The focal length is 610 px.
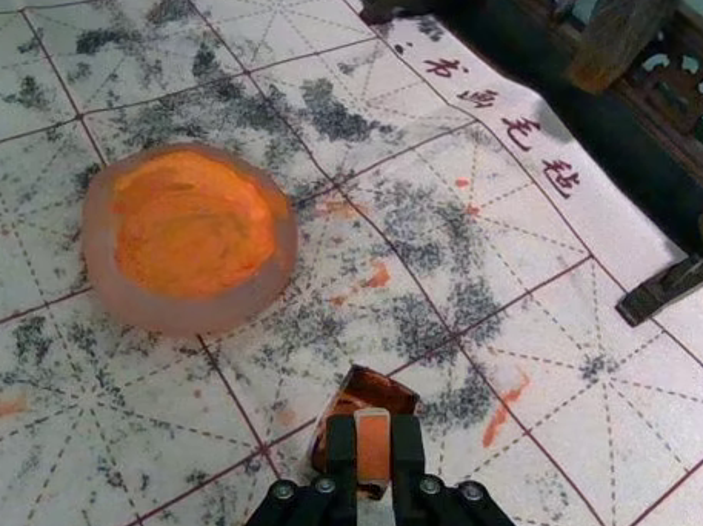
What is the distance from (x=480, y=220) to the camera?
312 millimetres

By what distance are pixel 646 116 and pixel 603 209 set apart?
5.6 centimetres

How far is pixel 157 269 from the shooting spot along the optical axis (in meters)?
0.256

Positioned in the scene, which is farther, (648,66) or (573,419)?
(648,66)

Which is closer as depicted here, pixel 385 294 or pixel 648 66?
pixel 385 294

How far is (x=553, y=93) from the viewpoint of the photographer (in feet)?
1.262

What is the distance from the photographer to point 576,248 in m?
0.316

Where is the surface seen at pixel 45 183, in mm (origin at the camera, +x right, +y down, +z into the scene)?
(-147, -38, 287)

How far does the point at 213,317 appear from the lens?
0.253 metres

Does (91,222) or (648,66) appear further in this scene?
(648,66)

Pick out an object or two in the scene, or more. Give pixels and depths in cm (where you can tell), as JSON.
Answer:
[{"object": "box", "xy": [360, 397]}, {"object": "block", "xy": [376, 445], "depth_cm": 15.4}]

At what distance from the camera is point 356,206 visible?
30.7cm

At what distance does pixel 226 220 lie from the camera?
0.276 metres

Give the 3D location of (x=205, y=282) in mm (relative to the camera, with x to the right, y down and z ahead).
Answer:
(-62, 8, 257)

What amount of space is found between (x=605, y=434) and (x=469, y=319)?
0.244ft

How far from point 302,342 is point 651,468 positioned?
0.155 m

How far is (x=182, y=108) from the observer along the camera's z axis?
330mm

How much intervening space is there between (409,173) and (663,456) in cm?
17.5
